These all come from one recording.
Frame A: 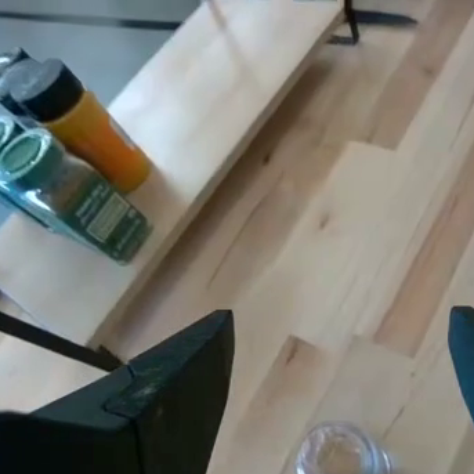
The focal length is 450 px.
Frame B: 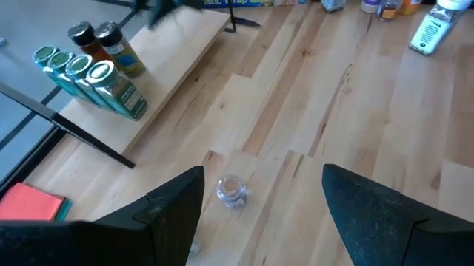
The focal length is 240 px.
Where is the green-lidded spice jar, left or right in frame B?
Left
